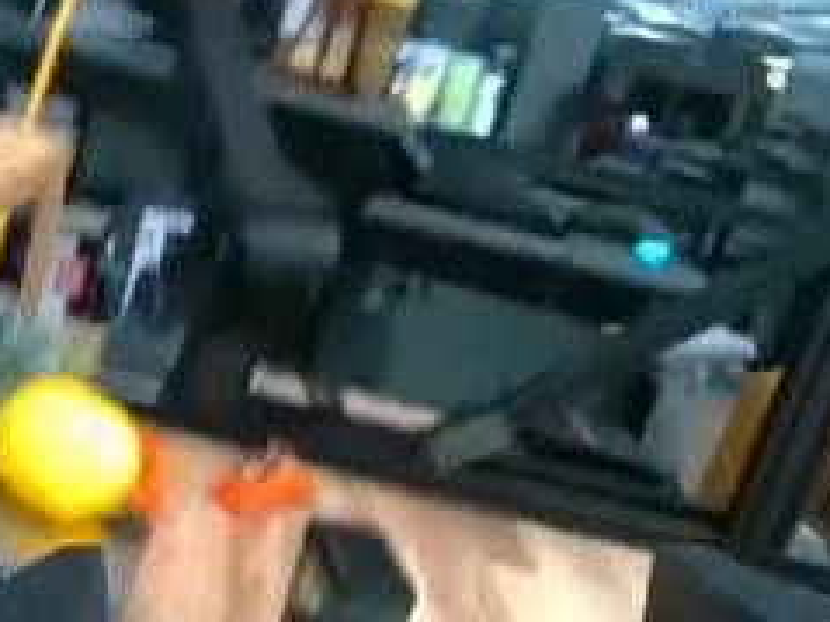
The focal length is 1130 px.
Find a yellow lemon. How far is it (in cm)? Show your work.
Location: (67, 436)
Edge pixels: (65, 377), (65, 519)
Apparent size = 519 − 377 = 142 px
Actual size ≈ 6.1 cm
Depth = focal length × actual size / apparent size = 1130 × 6.1 / 142 = 48.5 cm
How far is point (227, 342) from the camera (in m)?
0.695
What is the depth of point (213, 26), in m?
0.765
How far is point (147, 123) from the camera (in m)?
1.059
